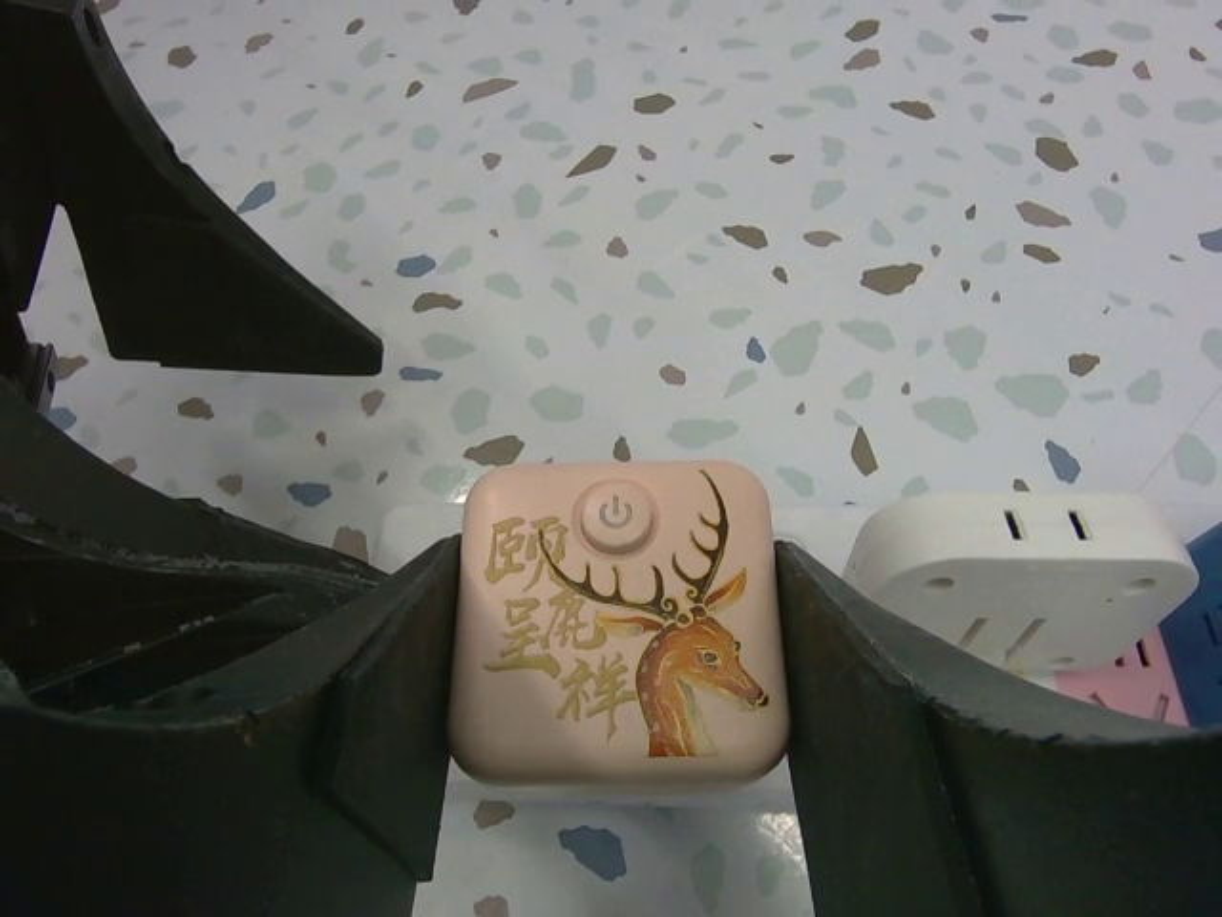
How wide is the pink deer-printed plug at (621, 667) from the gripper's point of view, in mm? 54 millimeters
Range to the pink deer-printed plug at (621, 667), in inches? 5 inches
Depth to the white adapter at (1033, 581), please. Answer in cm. 15 centimeters
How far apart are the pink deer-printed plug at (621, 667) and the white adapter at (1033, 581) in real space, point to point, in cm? 9 centimeters
